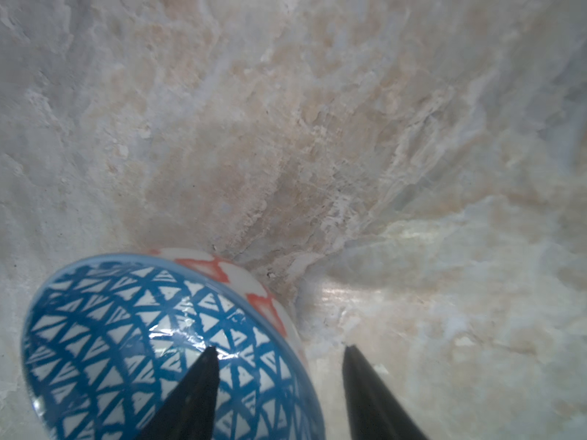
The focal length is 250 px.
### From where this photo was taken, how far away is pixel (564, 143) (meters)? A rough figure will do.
I'd say 0.10 meters.

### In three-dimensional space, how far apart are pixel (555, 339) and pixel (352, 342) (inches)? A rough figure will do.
Straight line: 4 inches.

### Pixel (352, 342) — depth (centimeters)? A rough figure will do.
13 centimeters.

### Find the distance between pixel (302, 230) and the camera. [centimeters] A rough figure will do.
Pixel (302, 230) sits about 12 centimeters away.

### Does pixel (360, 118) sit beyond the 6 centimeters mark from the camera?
Yes

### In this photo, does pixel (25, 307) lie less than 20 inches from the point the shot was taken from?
Yes

